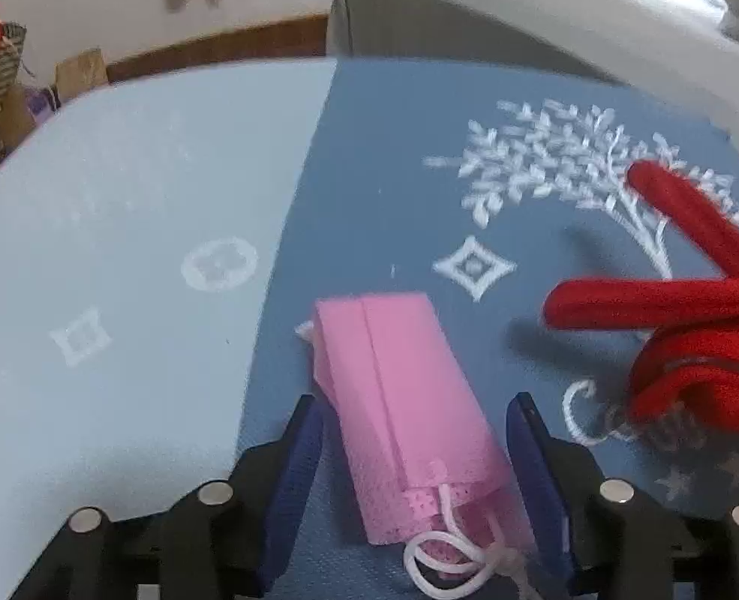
[request] Which one is closer to the lens, point <47, 343> or point <326, 534>, in this image?
[reply] Point <326, 534>.
[request] Which one is closer to the lens, point <59, 420> or point <390, 583>, in this image?
[reply] Point <390, 583>.
[request] Which one is closer to the lens, point <231, 286> or point <332, 488>, in this image?
[reply] Point <332, 488>.
[request] How far from point <332, 488> is point <231, 286>? Round it.
[reply] 9 cm.
[request] Looking at this photo, what's the depth of point <406, 208>? Round it.
[reply] 21 cm.
[request] How far apart, point to point, are point <326, 534> and point <406, 208>? Round it.
[reply] 15 cm.
